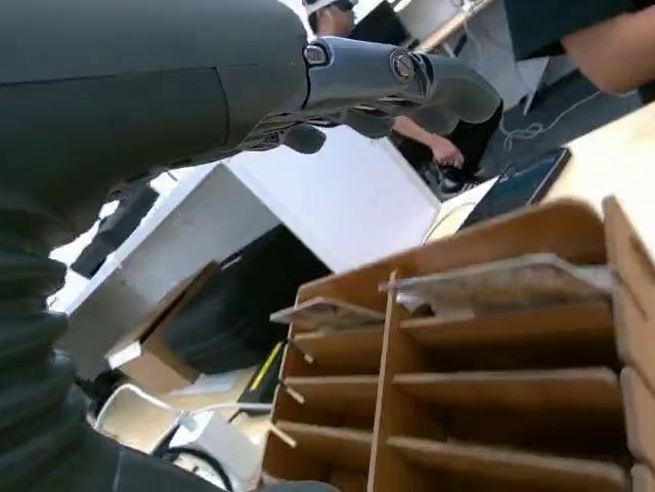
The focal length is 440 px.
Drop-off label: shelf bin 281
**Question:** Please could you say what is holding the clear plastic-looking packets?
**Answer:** The brown compartmented rack.

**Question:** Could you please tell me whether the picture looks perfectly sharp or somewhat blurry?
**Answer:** The picture looks somewhat blurry and soft.

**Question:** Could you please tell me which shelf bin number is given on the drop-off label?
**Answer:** The drop-off label gives shelf bin 281.

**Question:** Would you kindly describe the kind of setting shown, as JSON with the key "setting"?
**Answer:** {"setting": "indoor workspace"}

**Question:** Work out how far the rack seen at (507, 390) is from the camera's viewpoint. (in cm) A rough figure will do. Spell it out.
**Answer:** fifteen centimetres

